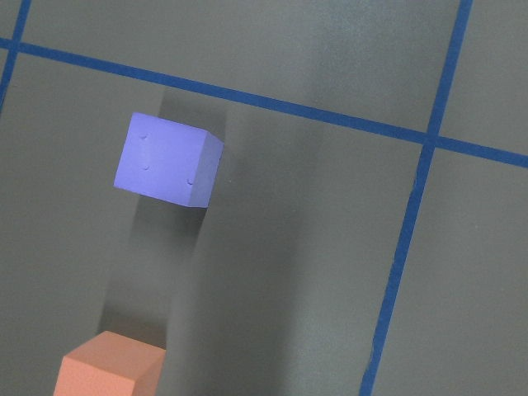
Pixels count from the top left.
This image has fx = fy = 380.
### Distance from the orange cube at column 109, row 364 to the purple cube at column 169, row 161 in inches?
approx. 6.5 inches

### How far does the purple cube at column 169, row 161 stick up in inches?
approx. 2.4 inches

